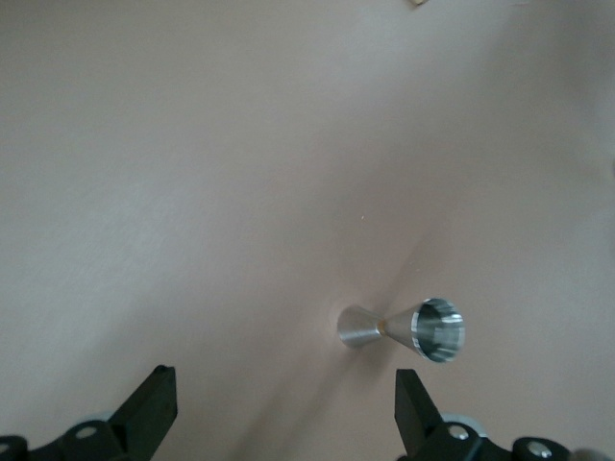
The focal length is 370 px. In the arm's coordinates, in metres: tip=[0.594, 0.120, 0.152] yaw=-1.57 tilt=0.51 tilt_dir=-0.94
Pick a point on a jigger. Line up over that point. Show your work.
Jigger: at (404, 326)
Where the gripper would land: (219, 346)
Gap right in the picture ~ 0.124 m
Gap up in the picture ~ 0.016 m
Picture right, in the arm's axes = (cos(yaw), sin(yaw)) = (cos(-1.57), sin(-1.57)) = (0.001, -1.000)
Picture up, in the arm's axes = (-sin(yaw), cos(yaw)) = (1.000, 0.001)
Move = gap right * picture right + gap up * picture up = 0.124 * (0.001, -1.000) + 0.016 * (1.000, 0.001) = (0.016, -0.124) m
New position = tip + move = (0.594, 0.120) + (0.016, -0.124) = (0.610, -0.004) m
Distance to move = sqrt(0.016**2 + (-0.124)**2) = 0.125 m
Lined up already (within 0.02 m)? 0.125 >= 0.02, so no
